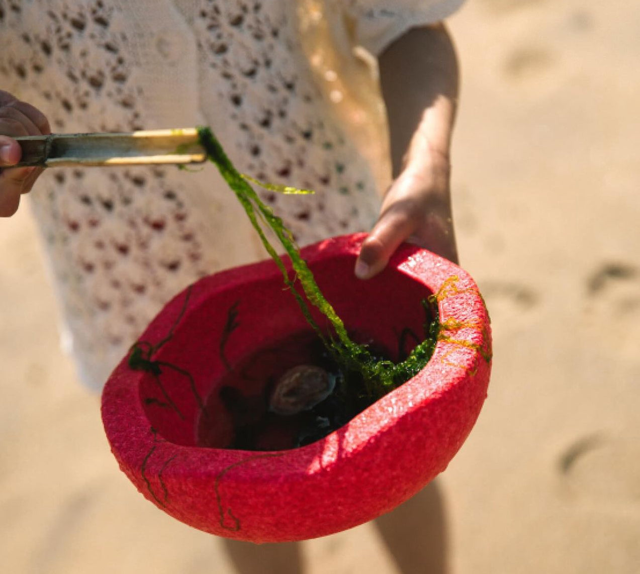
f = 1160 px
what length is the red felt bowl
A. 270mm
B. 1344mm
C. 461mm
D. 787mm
A
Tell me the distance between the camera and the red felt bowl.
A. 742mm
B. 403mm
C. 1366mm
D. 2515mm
A
